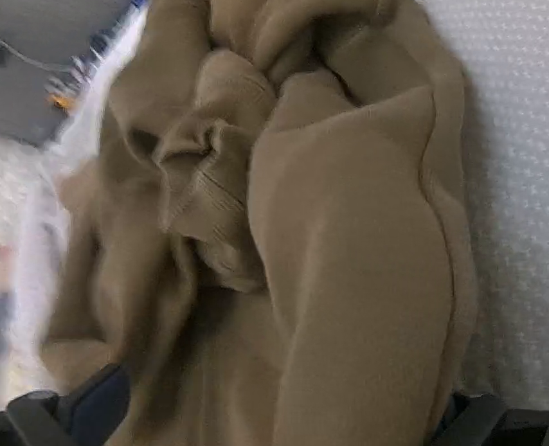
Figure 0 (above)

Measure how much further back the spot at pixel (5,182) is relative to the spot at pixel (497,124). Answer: 102 cm
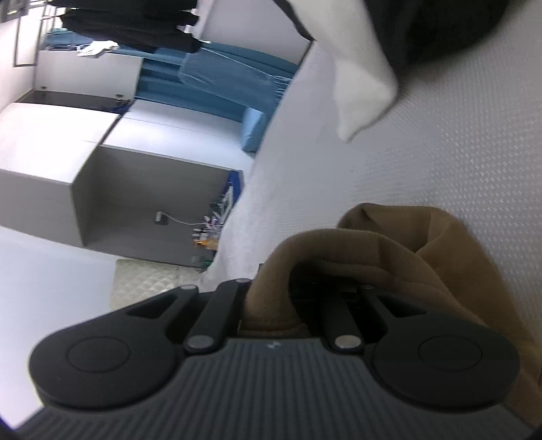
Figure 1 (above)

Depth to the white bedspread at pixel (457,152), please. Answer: 15 cm
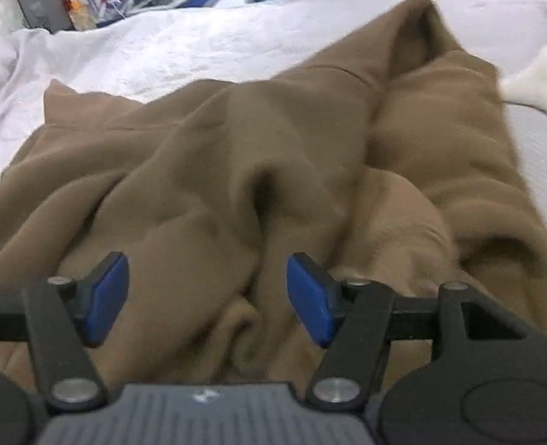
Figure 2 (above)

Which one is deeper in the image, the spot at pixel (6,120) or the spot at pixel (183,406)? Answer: the spot at pixel (6,120)
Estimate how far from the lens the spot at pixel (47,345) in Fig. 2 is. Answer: 7 cm
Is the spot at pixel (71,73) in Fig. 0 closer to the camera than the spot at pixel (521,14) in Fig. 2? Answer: no
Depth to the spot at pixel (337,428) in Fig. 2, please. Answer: 6 cm
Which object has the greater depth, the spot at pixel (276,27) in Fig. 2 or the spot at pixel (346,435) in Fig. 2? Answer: the spot at pixel (276,27) in Fig. 2
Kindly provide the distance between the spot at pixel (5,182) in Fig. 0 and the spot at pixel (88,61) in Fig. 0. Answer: 49 cm
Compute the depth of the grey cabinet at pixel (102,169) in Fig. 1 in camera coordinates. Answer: 124 cm
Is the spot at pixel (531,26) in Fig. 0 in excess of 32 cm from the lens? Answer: no
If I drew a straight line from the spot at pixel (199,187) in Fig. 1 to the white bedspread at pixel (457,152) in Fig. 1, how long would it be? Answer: 146 cm
